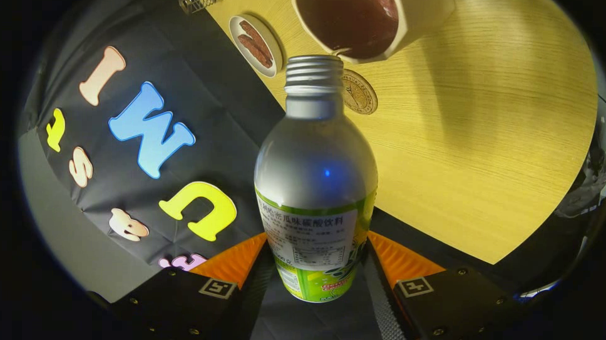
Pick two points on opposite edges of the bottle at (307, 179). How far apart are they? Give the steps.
Real span ≈ 5.8 cm
Edge pixels: (254, 179), (377, 179)
Apparent span = 377 - 254 = 123 px
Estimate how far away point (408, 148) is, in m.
0.353
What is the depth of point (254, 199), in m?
0.818
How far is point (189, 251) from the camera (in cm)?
76.7
